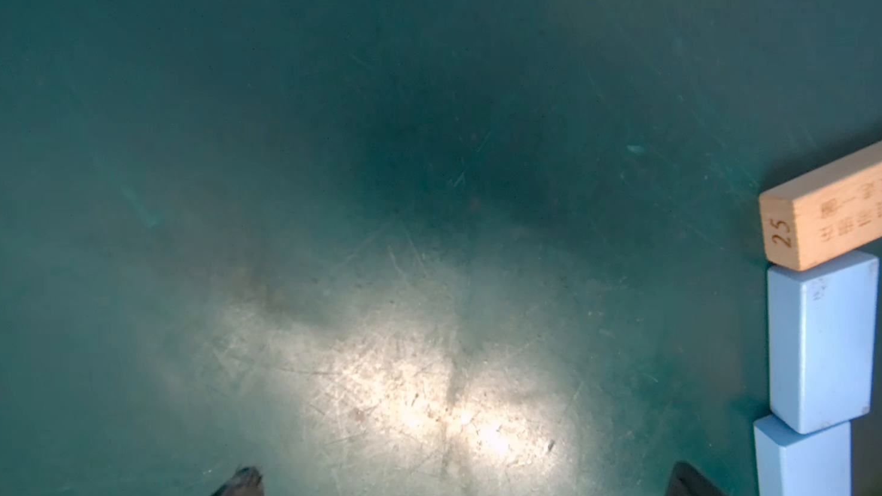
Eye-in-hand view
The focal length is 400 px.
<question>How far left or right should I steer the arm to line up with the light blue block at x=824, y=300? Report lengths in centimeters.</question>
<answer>right by 12.1 cm</answer>
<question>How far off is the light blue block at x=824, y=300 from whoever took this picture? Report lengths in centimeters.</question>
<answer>13.6 cm</answer>
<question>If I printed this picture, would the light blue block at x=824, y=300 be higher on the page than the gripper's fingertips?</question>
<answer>yes</answer>
